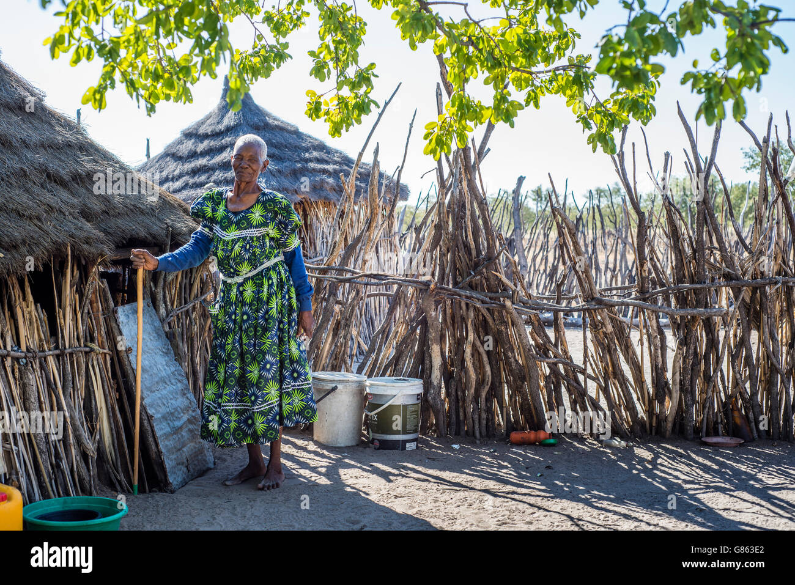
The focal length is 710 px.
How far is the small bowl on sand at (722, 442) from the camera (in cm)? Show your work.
Endpoints: (701, 441), (744, 441)
Actual span ≈ 23.6 cm
Span in pixels = 744 − 701 = 43 px
Distance from the camera = focal length × actual span ÷ span in pixels = 710 × 23.6 ÷ 43 = 389.7 cm
